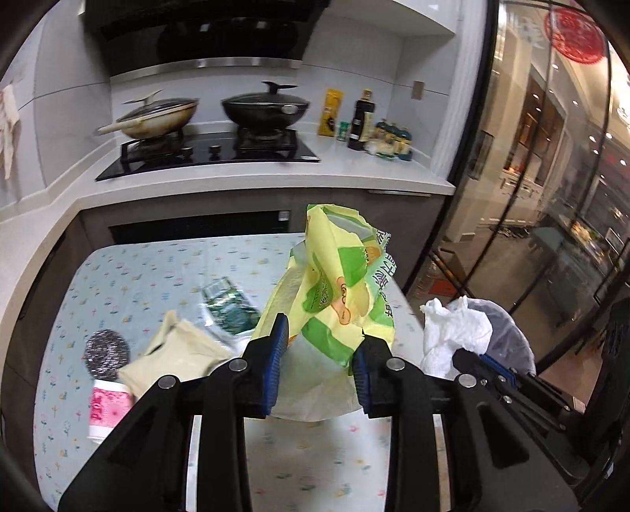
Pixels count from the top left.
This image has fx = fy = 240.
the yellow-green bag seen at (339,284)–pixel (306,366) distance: 38 mm
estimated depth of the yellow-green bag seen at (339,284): 102 mm
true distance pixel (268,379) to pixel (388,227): 874 mm
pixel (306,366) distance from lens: 94 mm
